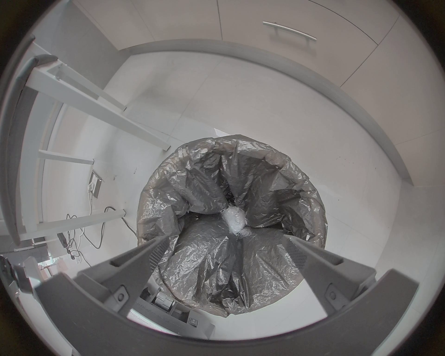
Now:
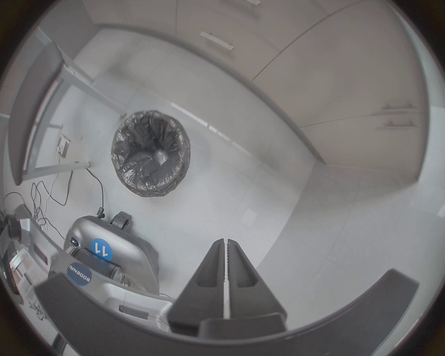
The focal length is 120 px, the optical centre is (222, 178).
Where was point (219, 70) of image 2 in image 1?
[286, 79]
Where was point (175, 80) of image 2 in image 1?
[233, 96]
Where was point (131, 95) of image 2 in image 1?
[175, 121]
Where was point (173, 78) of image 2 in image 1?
[230, 93]
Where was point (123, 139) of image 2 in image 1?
[160, 210]
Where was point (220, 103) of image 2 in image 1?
[303, 122]
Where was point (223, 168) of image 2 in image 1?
hidden
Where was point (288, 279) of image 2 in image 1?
out of view
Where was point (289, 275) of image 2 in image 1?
out of view
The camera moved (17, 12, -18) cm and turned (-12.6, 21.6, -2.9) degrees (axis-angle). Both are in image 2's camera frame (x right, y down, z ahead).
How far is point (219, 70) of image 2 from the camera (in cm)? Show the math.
Match in image 1: (286, 79)
Lens distortion: too large to triangulate
Estimated depth: about 54.1 cm
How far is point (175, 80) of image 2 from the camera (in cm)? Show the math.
Match in image 1: (233, 96)
Lens distortion: too large to triangulate
Estimated depth: about 49.1 cm
